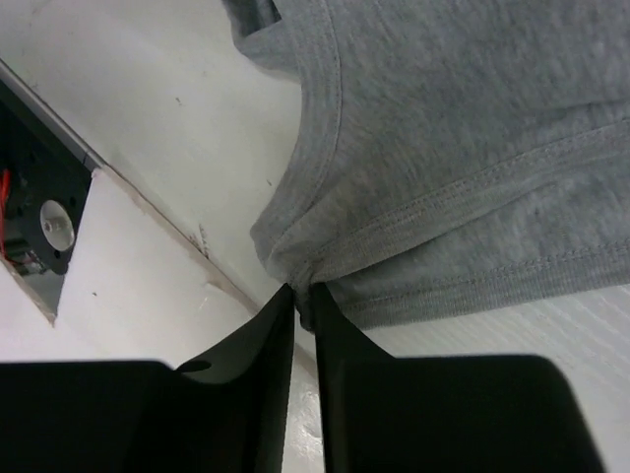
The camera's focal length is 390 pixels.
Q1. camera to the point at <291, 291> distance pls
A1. The point at <291, 291> sits about 13.7 cm away.

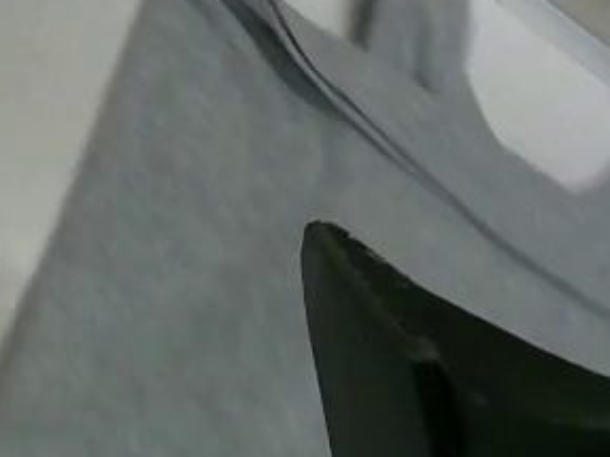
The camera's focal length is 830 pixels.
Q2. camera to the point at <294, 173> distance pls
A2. The point at <294, 173> sits about 30.2 cm away.

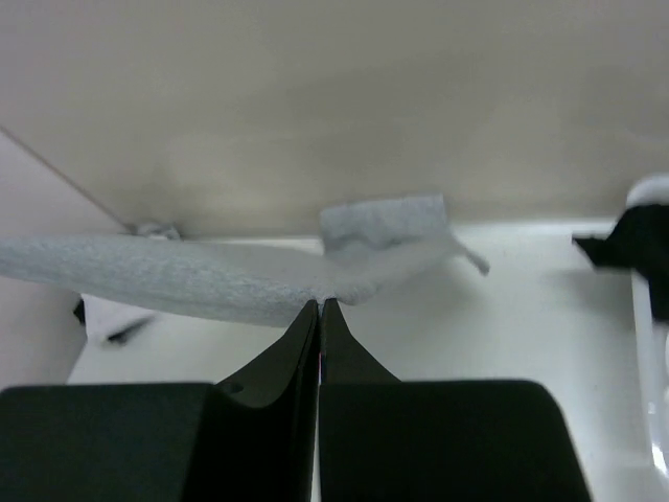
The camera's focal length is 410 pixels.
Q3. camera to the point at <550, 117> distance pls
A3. The point at <550, 117> sits about 46.6 cm away.

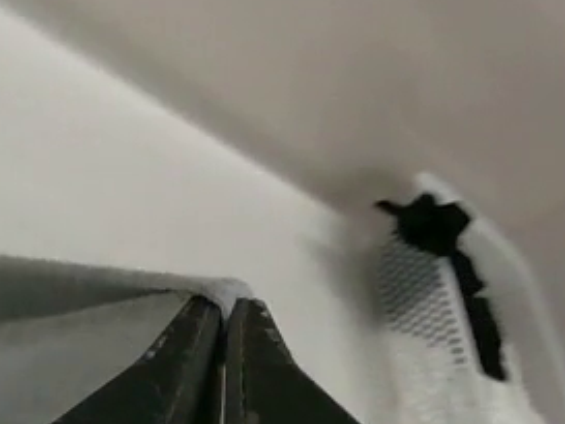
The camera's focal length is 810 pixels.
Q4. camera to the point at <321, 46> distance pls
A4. The point at <321, 46> sits about 75.5 cm away.

